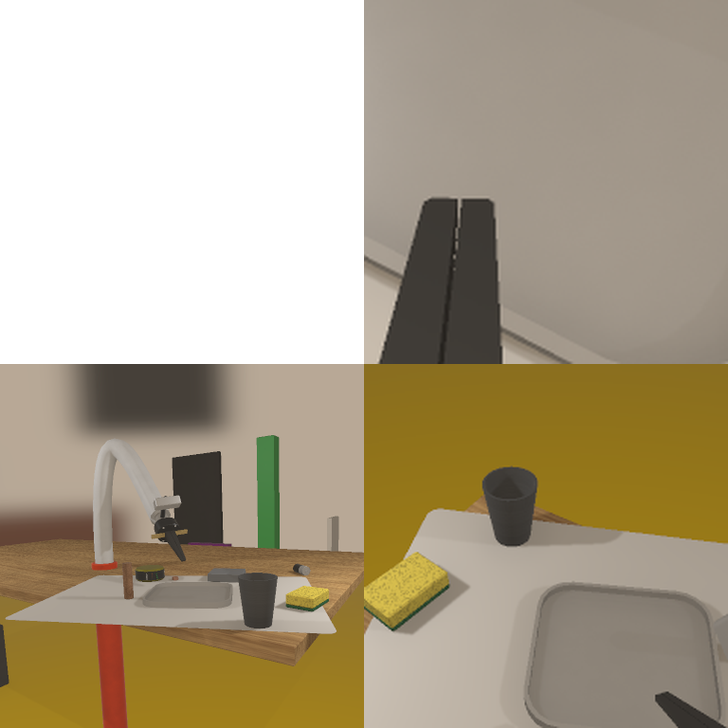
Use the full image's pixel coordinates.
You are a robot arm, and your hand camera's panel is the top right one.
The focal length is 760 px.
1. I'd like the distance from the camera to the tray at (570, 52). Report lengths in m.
0.230 m.
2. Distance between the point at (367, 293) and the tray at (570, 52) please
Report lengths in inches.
3.6 in.
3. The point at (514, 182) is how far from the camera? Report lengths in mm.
216 mm.
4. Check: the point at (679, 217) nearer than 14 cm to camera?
No.
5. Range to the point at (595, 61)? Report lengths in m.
0.229 m.
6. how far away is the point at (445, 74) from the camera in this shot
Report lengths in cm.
22.9 cm.
